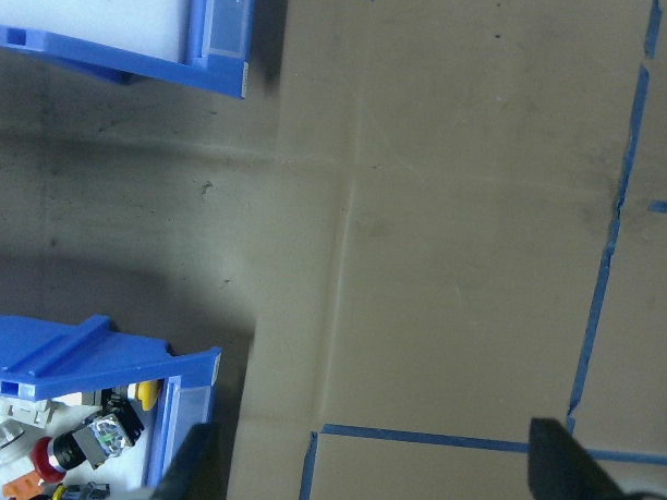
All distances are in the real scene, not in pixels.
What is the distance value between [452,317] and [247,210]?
20.4cm

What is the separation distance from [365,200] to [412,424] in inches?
8.36

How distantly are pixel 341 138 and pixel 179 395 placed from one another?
243mm

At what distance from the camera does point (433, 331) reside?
453mm

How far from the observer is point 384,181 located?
429 mm

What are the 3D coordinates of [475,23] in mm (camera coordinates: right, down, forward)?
(116, -185, 409)

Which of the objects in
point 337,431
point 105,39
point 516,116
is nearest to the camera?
point 105,39

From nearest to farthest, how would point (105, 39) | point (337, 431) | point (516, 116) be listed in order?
point (105, 39), point (516, 116), point (337, 431)

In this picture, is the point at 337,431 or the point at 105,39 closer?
the point at 105,39

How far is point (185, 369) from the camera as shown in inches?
15.20

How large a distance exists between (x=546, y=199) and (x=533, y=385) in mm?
171

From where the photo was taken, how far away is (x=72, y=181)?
423 mm

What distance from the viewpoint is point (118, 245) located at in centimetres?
43.3

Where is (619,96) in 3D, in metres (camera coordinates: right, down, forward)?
(0.241, -0.130, 0.422)

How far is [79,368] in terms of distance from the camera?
354 millimetres

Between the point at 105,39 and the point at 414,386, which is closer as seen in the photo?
the point at 105,39

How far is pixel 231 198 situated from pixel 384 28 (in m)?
0.19

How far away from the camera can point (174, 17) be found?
38.4 centimetres

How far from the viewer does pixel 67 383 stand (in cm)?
31.9

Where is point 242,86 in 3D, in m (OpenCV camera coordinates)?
(-0.066, -0.119, 0.369)

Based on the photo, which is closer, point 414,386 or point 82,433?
point 82,433

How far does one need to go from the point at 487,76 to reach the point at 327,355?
0.907 feet

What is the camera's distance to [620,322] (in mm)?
456
